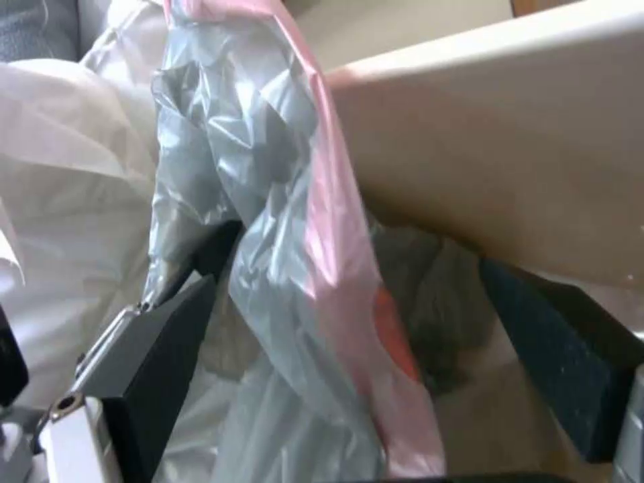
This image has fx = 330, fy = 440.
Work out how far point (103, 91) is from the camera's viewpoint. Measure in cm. Around 37.0 cm.
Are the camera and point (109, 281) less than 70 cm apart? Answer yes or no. yes
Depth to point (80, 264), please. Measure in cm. Its depth is about 36.6 cm.
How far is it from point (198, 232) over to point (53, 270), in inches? Around 11.1 in.
